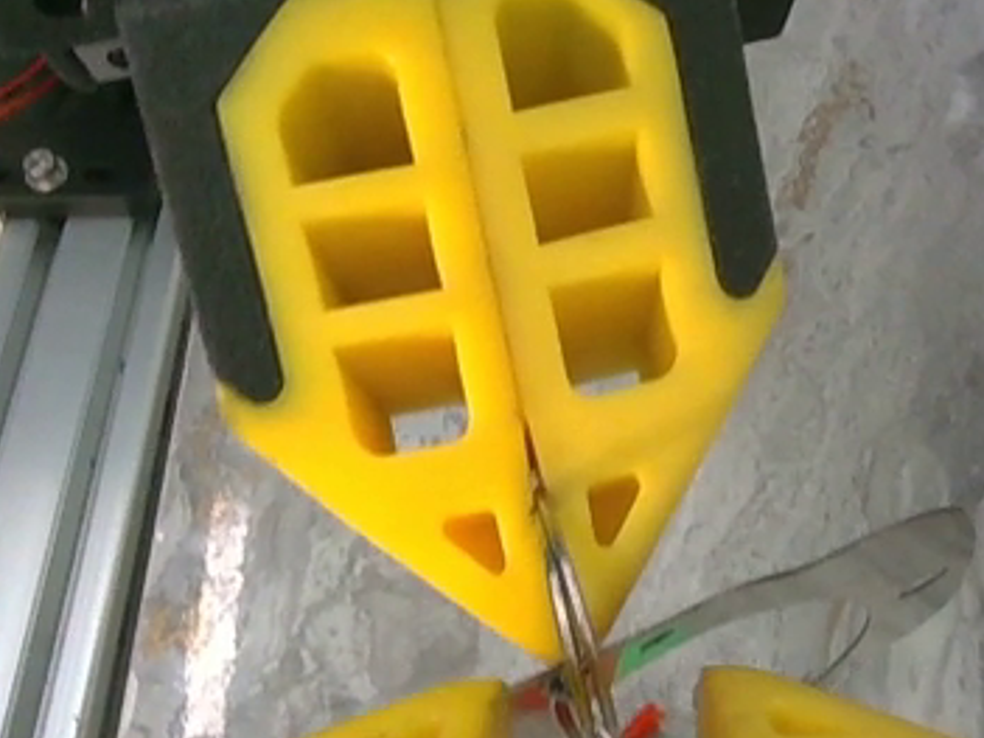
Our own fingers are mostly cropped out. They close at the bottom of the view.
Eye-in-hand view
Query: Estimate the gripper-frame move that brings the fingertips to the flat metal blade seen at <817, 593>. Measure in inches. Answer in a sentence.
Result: The hand-frame displacement from the fingertips to the flat metal blade seen at <817, 593> is 2.3 inches to the right, 4.6 inches down and 6.2 inches forward.
